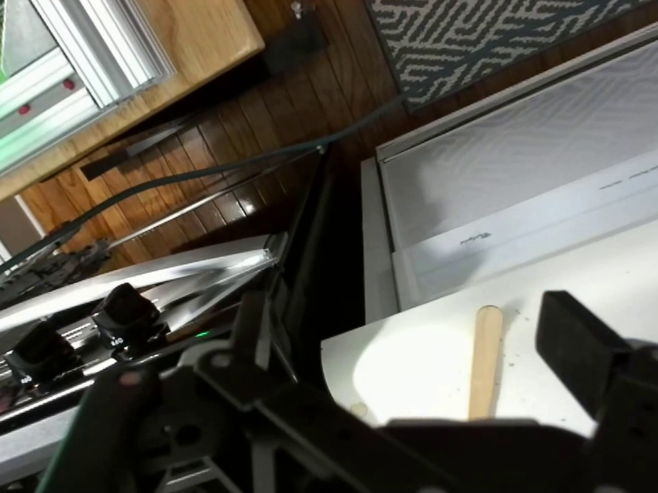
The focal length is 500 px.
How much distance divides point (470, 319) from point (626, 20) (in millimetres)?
1029

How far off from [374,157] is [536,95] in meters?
0.337

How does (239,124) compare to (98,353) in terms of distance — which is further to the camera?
(239,124)

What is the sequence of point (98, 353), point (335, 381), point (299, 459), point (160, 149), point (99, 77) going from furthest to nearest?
point (160, 149)
point (98, 353)
point (335, 381)
point (99, 77)
point (299, 459)

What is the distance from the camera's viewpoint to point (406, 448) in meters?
0.080

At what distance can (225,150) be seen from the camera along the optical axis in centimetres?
123.4

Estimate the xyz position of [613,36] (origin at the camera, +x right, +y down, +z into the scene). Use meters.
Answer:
(0.588, -0.435, 1.070)

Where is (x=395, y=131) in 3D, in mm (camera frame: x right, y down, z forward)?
(155, -268, 1183)

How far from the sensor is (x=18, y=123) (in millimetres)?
286

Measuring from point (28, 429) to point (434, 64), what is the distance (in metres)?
1.047

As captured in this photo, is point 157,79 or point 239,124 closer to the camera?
point 157,79

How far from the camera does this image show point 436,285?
441mm

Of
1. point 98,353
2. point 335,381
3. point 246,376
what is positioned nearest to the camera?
point 246,376

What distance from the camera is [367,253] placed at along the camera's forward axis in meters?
0.605

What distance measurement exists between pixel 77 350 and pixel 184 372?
38.9 centimetres

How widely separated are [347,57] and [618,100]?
60.4 cm

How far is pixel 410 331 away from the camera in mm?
335

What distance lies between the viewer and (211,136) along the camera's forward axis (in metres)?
1.225

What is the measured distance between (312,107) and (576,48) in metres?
0.578

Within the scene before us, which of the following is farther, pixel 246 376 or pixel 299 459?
pixel 246 376

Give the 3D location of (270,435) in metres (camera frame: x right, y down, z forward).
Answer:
(-0.011, 0.034, 0.091)

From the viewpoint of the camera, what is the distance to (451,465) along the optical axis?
8.5 centimetres

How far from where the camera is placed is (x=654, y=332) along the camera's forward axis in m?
0.314
